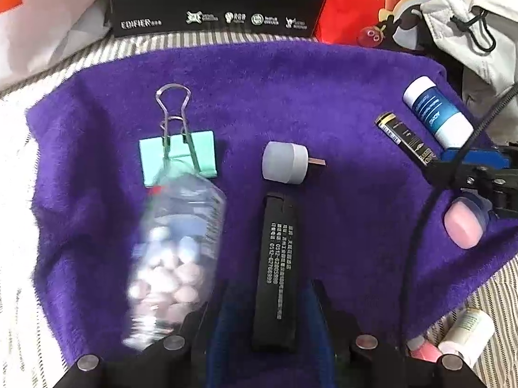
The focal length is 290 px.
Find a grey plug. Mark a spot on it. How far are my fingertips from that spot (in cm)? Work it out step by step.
Where the fingertips would meet: at (268, 288), depth ≈ 13.1 cm
Grey plug: at (283, 169), depth ≈ 15.5 cm
Forward = object depth - fingertip depth = 15.5 - 13.1 = 2.4 cm
Right of the fingertips ≈ 0.8 cm
Down from the fingertips ≈ -5.9 cm
Distance = √(forward² + right² + down²) = √(2.4² + 0.8² + (-5.9)²) = 6.4 cm
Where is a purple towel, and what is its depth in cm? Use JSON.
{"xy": [298, 90], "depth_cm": 21.3}
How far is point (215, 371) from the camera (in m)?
0.07
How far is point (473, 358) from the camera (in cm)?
12.2
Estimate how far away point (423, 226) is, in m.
0.18
